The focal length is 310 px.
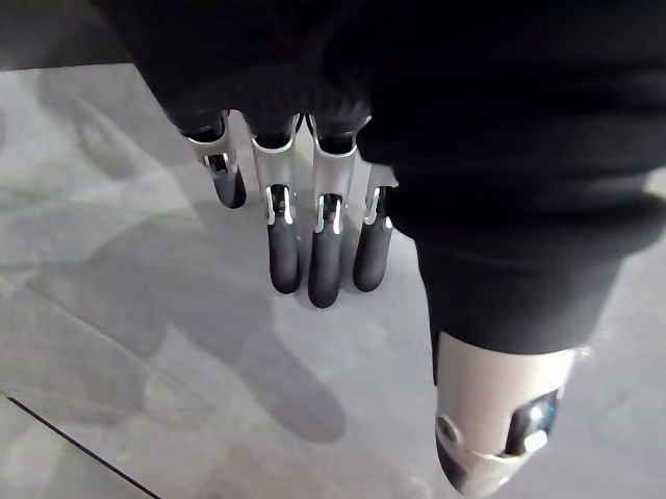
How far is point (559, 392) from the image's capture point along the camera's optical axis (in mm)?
81

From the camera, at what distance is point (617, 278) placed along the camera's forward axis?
0.153 metres

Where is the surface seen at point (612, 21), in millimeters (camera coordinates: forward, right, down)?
(42, 37, -33)

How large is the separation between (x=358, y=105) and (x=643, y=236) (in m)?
0.062

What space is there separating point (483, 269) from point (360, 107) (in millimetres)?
47

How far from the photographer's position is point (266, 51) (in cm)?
6.5

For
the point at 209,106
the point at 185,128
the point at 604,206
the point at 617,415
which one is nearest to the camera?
the point at 604,206

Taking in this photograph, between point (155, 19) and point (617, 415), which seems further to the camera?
point (617, 415)

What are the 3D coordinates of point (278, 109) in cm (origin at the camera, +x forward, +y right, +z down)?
(8.4, -1.7, -4.0)

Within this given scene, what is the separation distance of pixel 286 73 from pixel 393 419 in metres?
0.146

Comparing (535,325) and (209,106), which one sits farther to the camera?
(209,106)

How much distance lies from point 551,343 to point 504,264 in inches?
0.85

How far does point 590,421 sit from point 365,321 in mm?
112

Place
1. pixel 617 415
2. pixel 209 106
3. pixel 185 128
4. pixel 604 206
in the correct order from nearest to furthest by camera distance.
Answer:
1. pixel 604 206
2. pixel 209 106
3. pixel 185 128
4. pixel 617 415

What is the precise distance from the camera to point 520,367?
0.230 ft

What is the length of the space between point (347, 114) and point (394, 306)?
0.331ft

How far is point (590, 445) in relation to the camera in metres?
0.143

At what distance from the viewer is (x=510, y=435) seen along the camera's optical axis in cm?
8.5

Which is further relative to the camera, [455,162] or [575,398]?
[575,398]

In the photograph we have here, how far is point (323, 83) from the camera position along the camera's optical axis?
0.069 metres

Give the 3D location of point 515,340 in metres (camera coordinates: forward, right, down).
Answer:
(0.068, 0.037, 0.017)

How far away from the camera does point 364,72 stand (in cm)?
6.2

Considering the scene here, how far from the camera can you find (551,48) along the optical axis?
47 millimetres
